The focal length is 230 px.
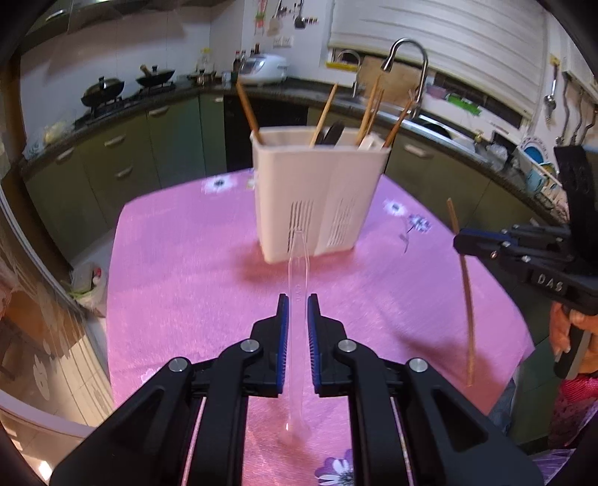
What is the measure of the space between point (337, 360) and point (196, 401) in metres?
0.052

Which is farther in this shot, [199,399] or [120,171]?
[120,171]

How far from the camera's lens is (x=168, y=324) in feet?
0.728

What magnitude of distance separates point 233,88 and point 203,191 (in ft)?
3.542

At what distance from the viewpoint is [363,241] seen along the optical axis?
346mm

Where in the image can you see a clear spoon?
(298,284)

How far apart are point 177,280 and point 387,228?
33.7cm

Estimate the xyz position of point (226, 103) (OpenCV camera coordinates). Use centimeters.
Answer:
(-42.7, -85.5, 115.3)

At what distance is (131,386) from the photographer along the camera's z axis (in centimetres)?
16.0

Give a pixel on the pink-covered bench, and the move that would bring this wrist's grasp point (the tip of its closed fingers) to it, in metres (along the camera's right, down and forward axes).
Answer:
(187, 284), offset (-0.138, 0.015, 0.133)

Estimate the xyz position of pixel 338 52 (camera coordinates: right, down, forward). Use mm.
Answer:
(280, -1314, 1144)

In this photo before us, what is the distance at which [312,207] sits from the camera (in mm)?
249

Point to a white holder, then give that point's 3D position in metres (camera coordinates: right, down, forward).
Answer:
[318, 202], at (0.023, -0.047, 0.245)

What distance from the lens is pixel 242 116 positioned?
1.149 metres

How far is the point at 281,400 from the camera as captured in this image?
18.1cm

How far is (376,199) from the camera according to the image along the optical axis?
440 millimetres

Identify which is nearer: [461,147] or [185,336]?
[185,336]

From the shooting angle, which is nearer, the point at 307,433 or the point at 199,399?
the point at 199,399

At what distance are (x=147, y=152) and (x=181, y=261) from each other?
52.46 inches

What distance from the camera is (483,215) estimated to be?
668mm
